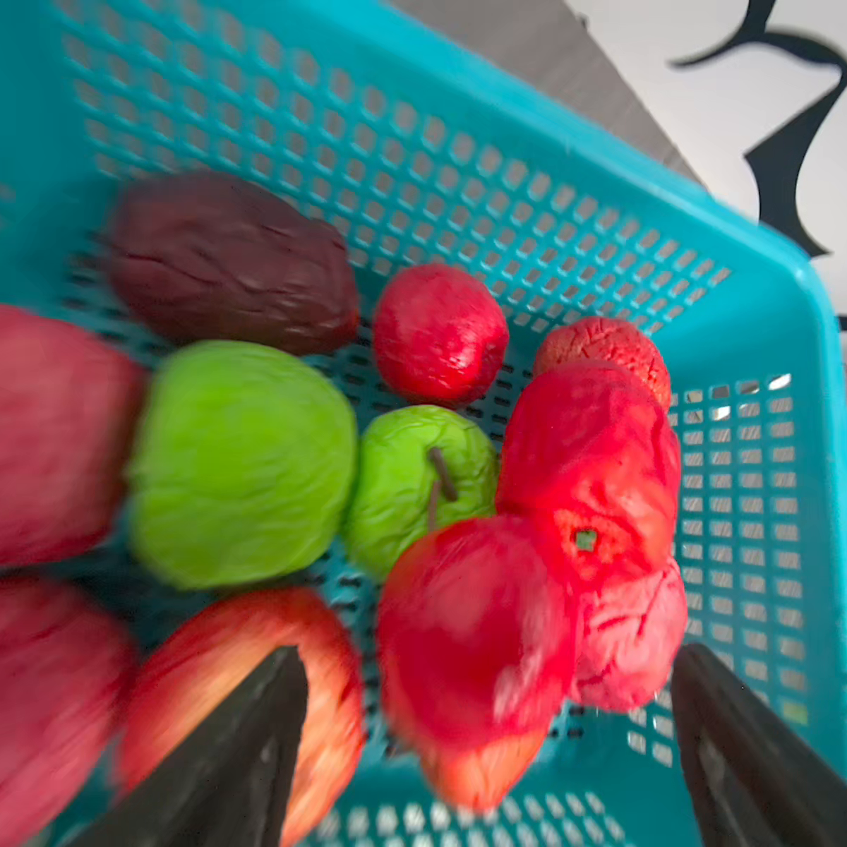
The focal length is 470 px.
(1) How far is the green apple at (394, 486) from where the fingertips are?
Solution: 0.071 meters
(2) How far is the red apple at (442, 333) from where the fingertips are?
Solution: 0.111 meters
